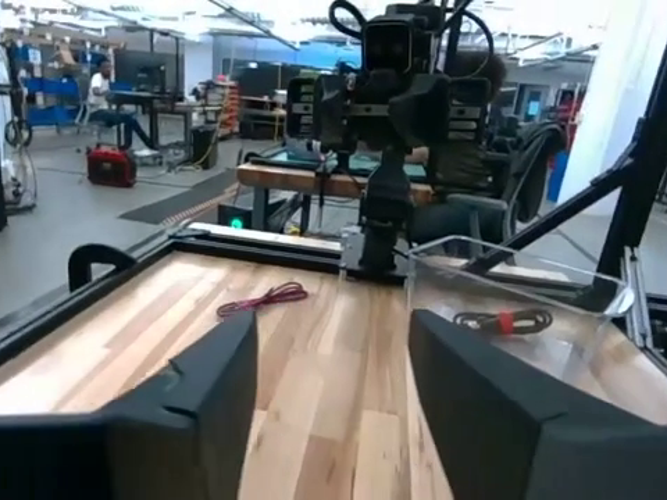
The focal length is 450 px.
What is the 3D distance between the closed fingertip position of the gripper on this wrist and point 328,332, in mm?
483

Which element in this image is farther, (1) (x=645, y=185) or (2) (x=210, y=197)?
(2) (x=210, y=197)

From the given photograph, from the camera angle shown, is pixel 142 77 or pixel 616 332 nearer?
pixel 616 332

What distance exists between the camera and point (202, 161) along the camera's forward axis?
5480 millimetres

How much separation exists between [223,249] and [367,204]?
271 millimetres

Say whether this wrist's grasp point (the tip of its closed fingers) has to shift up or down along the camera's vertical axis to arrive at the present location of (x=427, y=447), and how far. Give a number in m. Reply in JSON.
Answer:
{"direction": "down", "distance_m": 0.156}

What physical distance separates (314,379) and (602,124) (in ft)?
15.429

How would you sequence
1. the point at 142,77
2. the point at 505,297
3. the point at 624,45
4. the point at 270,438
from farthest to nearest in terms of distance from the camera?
the point at 142,77 → the point at 624,45 → the point at 505,297 → the point at 270,438

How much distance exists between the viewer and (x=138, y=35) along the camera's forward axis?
518.4cm

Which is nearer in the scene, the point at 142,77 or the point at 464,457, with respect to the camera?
the point at 464,457

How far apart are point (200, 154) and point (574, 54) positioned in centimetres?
413.7

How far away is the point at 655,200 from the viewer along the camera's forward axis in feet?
2.225

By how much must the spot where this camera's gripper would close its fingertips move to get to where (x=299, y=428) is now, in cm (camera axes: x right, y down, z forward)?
(-3.5, 14.3, 29.8)

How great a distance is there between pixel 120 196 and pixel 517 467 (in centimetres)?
495.3

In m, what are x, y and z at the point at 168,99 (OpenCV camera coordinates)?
(-1.943, -1.775, 5.175)

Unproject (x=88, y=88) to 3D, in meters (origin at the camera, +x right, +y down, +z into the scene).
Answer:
(-2.894, -1.911, 5.105)

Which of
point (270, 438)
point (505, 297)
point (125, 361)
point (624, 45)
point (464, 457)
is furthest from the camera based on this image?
point (624, 45)

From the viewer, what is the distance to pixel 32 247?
9.779 feet

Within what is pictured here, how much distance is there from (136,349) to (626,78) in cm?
488.3

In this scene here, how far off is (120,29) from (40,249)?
3418mm

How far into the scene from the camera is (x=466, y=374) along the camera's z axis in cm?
7.9

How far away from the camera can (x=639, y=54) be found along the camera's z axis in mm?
4079

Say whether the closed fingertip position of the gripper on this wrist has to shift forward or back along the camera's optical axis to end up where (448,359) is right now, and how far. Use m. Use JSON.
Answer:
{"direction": "back", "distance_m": 0.025}

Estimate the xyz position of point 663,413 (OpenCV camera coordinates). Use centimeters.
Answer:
(34.9, 17.4, 49.5)

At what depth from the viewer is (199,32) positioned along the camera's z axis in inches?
199.90

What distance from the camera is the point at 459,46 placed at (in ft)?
1.437

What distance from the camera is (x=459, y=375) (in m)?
0.081
